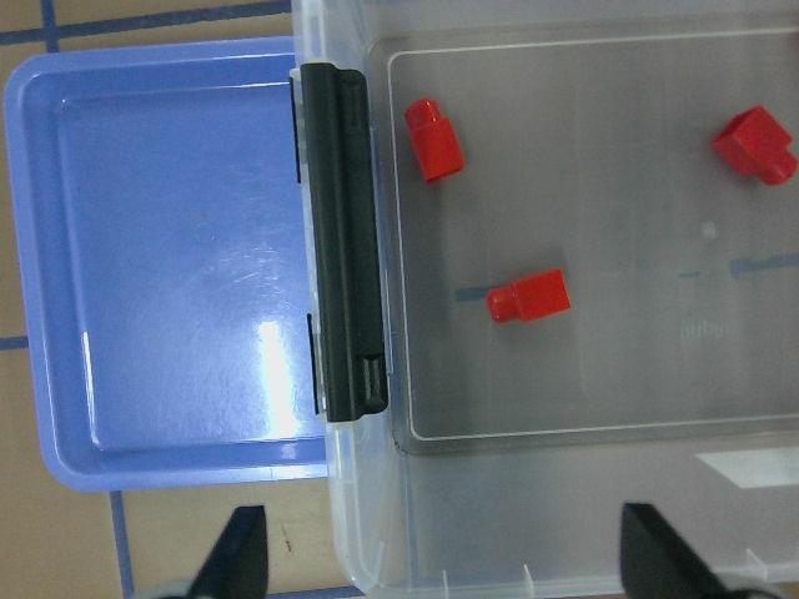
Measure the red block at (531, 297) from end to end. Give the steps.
Physical size ≈ 5.7 cm
Edges: (490, 310), (564, 288)
Size in the image = sqrt((564 - 490)^2 + (310 - 288)^2) = 77 px
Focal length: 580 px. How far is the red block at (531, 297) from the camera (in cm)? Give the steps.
Distance = focal length * physical size / size in the image = 580 * 5.7 / 77 = 42.9 cm
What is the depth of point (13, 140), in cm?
42.8
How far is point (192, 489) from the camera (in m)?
0.473
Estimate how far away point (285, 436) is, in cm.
47.0
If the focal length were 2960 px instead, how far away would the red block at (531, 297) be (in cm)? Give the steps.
Distance = focal length * physical size / size in the image = 2960 * 5.7 / 77 = 219.1 cm
